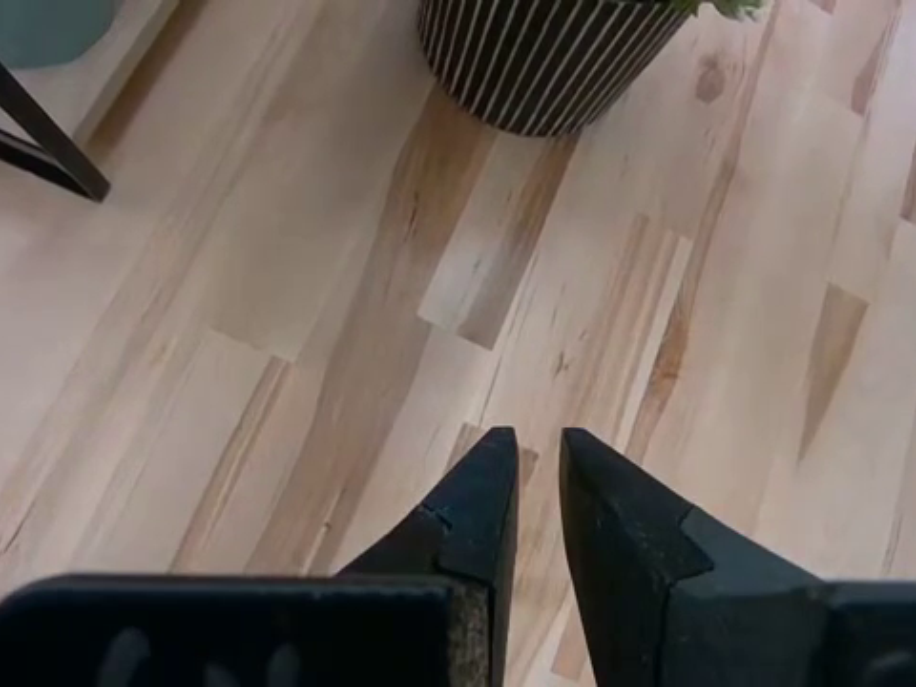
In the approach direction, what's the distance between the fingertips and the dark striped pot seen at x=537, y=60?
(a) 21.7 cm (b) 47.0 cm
a
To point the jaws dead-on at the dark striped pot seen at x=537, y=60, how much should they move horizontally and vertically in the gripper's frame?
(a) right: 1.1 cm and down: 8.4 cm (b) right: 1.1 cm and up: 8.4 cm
b
